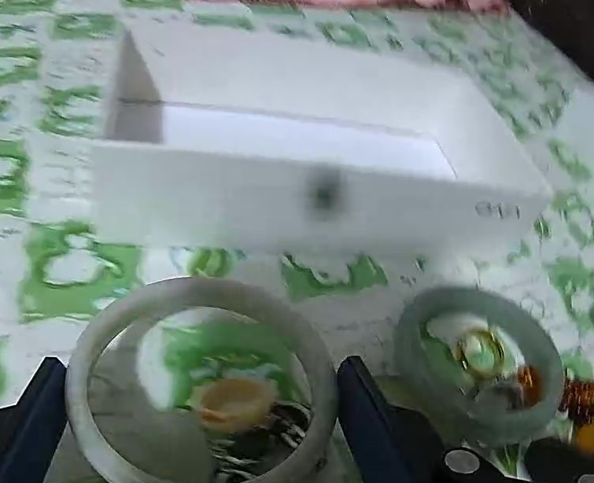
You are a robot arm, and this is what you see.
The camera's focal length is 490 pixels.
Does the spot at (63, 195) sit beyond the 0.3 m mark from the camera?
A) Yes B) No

B) No

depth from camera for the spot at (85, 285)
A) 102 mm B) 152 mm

B) 152 mm

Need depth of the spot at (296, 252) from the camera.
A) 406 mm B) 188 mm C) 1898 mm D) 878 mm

B) 188 mm

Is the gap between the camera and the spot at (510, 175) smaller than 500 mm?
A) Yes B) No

A) Yes

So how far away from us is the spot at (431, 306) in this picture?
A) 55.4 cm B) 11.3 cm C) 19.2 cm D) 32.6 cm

C) 19.2 cm

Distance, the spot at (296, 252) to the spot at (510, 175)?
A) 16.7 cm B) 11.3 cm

B) 11.3 cm

